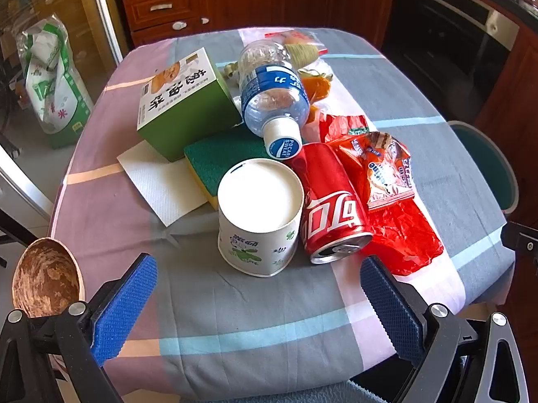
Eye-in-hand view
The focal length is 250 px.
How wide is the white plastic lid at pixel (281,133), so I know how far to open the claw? About 0.029 metres.
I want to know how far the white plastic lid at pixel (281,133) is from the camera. About 0.194 metres.
